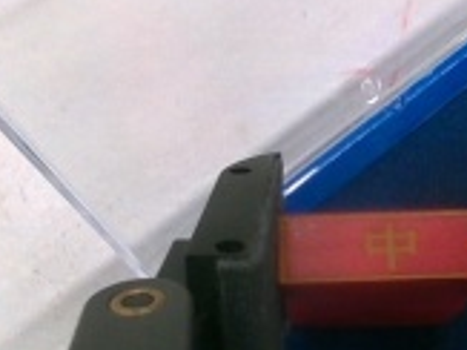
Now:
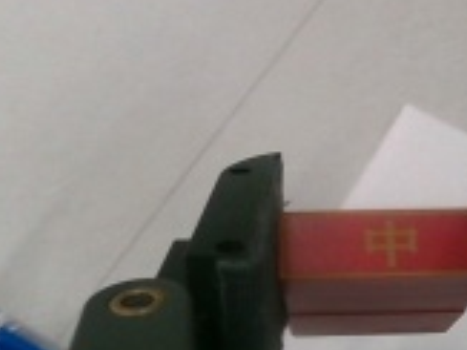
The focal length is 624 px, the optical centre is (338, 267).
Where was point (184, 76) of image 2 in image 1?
out of view
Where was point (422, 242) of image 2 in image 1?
moved
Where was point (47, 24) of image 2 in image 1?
out of view
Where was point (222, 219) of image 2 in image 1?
on the gripper
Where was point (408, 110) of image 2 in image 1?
out of view
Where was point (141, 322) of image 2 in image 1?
on the gripper
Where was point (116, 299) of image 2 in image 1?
on the gripper
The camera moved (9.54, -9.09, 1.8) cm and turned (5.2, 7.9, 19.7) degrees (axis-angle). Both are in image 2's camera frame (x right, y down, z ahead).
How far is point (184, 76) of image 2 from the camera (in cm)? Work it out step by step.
In image 1: out of view, so can't triangulate
Estimated depth: about 19.8 cm
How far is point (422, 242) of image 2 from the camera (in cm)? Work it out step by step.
In image 1: it moved, so can't triangulate
Estimated depth: about 10.2 cm
